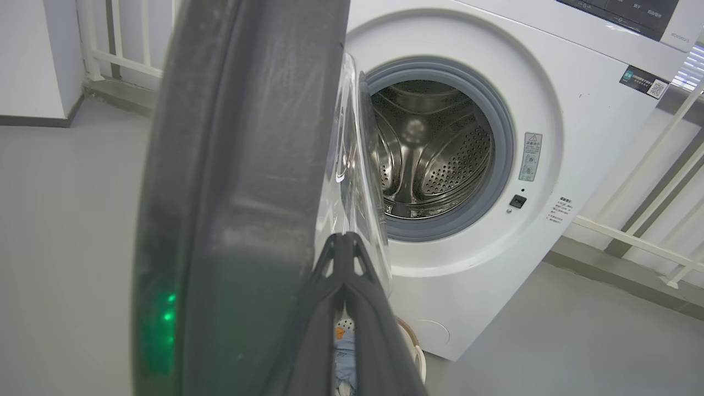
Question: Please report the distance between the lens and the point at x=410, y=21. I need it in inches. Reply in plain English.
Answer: Relative to the camera, the point at x=410, y=21 sits at a depth of 13.8 inches.

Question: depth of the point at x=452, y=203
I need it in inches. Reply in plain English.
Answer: From where the picture was taken, the point at x=452, y=203 is about 19.5 inches away.

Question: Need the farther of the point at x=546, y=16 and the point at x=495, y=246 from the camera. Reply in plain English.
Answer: Of the point at x=546, y=16 and the point at x=495, y=246, the one sitting further away is the point at x=495, y=246.

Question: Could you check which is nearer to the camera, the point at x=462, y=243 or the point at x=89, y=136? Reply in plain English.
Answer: In the depth comparison of the point at x=462, y=243 and the point at x=89, y=136, the closer one is the point at x=462, y=243.

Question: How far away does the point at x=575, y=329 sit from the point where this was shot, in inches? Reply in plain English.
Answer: The point at x=575, y=329 appears at a camera distance of 32.8 inches.

